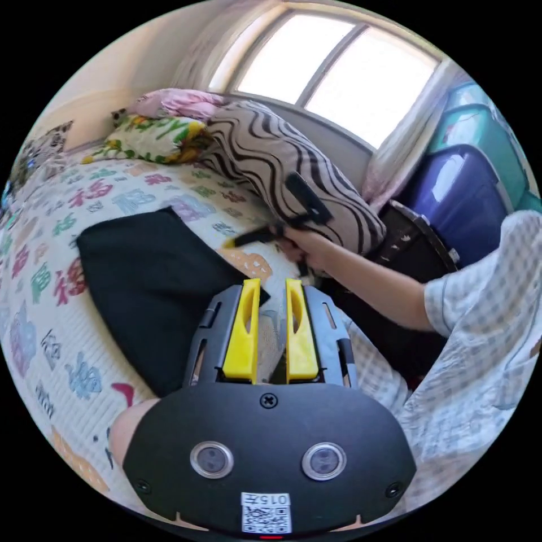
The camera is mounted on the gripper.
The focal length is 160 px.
Estimate depth: the spot at (276, 206). Use centimetres. Format: JSON
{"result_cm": 69.3}
Estimate depth: the spot at (309, 176). Use centimetres. Format: JSON
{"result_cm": 62.2}
Estimate depth: the spot at (191, 234). Use centimetres. Format: JSON
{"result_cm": 51.1}
Estimate depth: the spot at (388, 193). Use centimetres. Format: JSON
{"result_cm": 72.4}
Estimate depth: the spot at (187, 174). Use centimetres. Format: JSON
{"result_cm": 82.3}
Estimate depth: the spot at (407, 245). Use centimetres. Format: JSON
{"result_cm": 45.1}
Report the depth value at the spot at (204, 293). Use centimetres. Format: JSON
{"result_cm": 41.3}
Give me the direct distance from the spot at (187, 174) to the spot at (191, 234). Use centimetres. Format: JSON
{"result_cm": 66.2}
